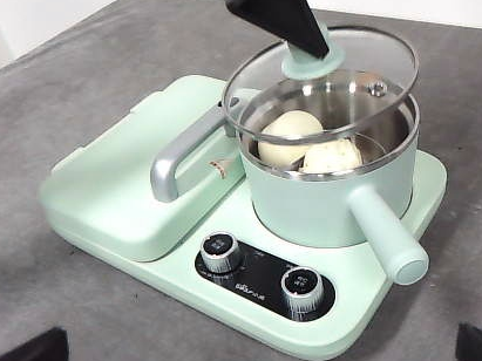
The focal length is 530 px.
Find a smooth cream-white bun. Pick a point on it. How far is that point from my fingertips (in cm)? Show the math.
Where the fingertips would meet: pixel (265, 343), depth ≈ 12.3 cm
Smooth cream-white bun: pixel (339, 154), depth ≈ 42.7 cm
Forward = object depth - fingertip depth = 42.7 - 12.3 = 30.4 cm
Right of the fingertips ≈ 6.2 cm
Down from the fingertips ≈ -8.0 cm
Straight-line distance = √(forward² + right² + down²) = √(30.4² + 6.2² + (-8.0)²) = 32.0 cm
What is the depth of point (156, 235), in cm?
47.0
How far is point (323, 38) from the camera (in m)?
0.412
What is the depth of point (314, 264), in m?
0.452
